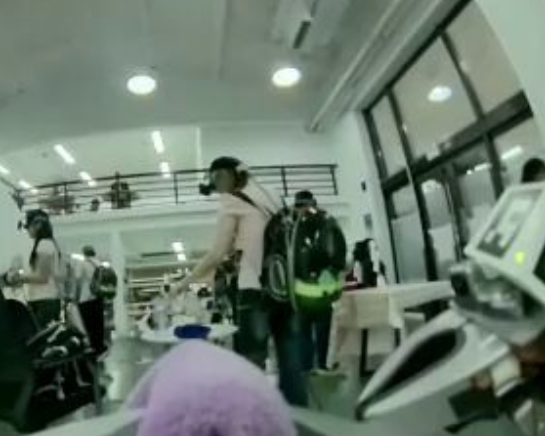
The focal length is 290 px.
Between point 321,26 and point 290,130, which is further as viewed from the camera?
point 290,130

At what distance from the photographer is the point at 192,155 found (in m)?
7.255

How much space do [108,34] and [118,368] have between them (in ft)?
18.559

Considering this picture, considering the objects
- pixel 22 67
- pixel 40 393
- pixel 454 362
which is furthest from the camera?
pixel 22 67

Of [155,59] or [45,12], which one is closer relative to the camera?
[45,12]

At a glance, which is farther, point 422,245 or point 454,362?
point 422,245

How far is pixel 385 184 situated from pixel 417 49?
2543 mm

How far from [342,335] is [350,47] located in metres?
5.473

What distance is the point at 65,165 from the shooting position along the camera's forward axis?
6.693m

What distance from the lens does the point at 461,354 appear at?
0.170 meters

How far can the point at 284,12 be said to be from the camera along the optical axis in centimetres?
464.4

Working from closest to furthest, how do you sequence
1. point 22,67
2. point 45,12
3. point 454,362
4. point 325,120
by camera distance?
point 454,362 < point 45,12 < point 22,67 < point 325,120

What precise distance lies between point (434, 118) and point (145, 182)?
583.4 cm

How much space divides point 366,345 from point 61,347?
2.352m

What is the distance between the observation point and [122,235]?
5.576 metres

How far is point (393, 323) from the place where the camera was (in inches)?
75.59

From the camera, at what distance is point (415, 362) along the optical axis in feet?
0.667

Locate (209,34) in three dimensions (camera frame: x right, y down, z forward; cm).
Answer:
(-105.1, -360.2, 532.3)

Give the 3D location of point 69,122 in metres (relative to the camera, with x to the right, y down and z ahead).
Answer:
(-4.370, -2.320, 5.536)

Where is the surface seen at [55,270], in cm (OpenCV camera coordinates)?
(-175.9, 39.5, 196.6)

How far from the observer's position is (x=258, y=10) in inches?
196.57

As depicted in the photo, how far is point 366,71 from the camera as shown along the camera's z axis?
18.417 feet

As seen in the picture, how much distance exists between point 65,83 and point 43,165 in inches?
104.63
